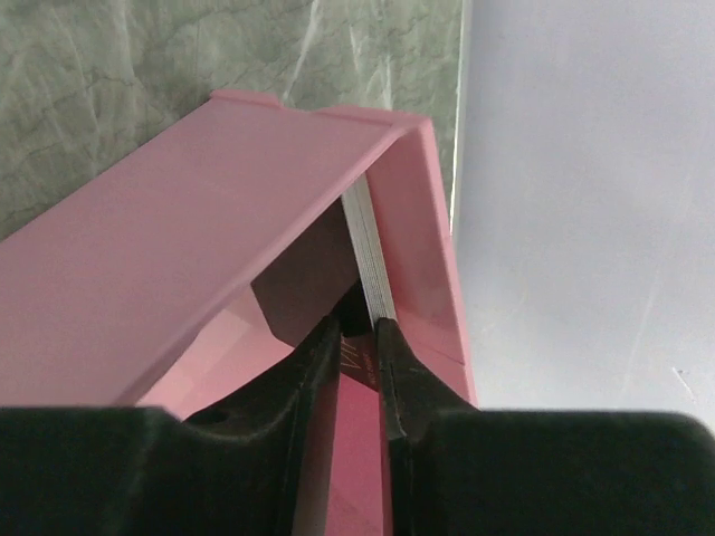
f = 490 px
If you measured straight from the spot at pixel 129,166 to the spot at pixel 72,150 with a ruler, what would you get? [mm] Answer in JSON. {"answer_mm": 13}
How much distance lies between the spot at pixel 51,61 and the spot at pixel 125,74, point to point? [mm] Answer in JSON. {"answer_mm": 17}
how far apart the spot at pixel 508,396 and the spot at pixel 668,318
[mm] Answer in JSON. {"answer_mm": 152}
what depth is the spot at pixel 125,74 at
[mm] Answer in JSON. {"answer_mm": 126}
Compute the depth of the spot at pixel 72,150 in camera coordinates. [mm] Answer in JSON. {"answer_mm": 122}
